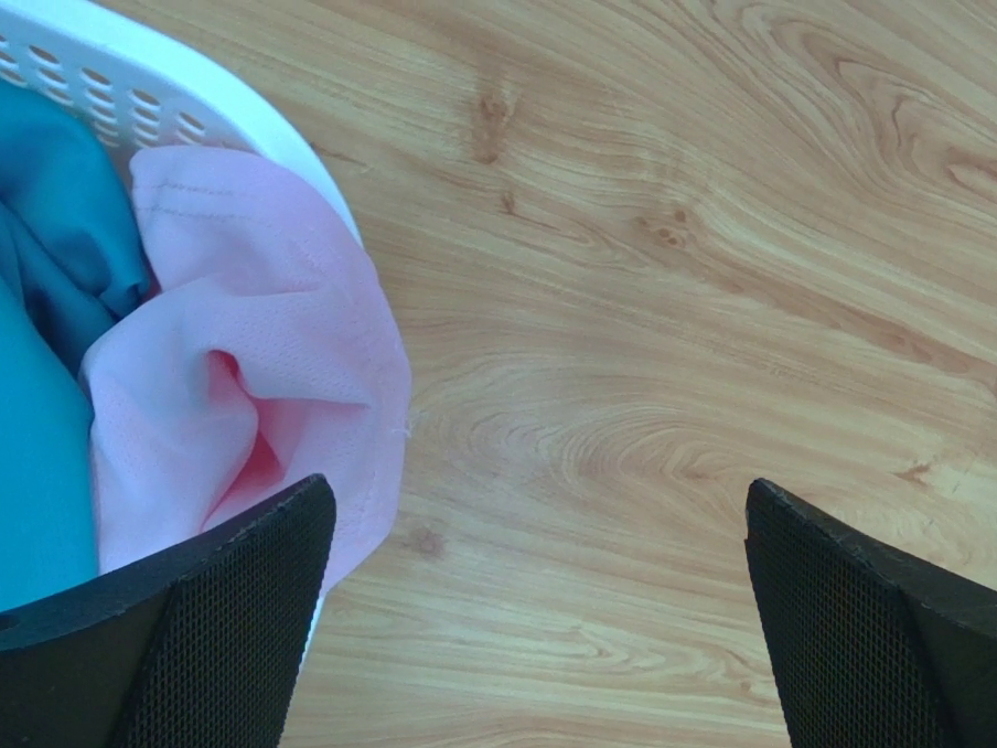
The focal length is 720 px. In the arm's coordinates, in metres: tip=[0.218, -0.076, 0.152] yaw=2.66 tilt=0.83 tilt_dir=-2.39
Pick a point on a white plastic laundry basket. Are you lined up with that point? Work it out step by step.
White plastic laundry basket: pixel (157, 97)
Where the gripper would land, going straight down: (417, 415)
Error right in the picture ≈ -0.077 m
Error up in the picture ≈ 0.092 m
Picture right, in the arm's axes = (cos(yaw), sin(yaw)) = (cos(2.66), sin(2.66)) = (-0.886, 0.463)
Picture up, in the arm's axes = (-sin(yaw), cos(yaw)) = (-0.463, -0.886)
Move = error right × picture right + error up × picture up = -0.077 × (-0.886, 0.463) + 0.092 × (-0.463, -0.886) = (0.026, -0.117) m
Target = tip + move = (0.218, -0.076) + (0.026, -0.117) = (0.244, -0.193) m
Distance to move = √(0.026² + (-0.117)²) = 0.120 m
Lined up (within 0.02 m)? 0.120 ≥ 0.02, so no
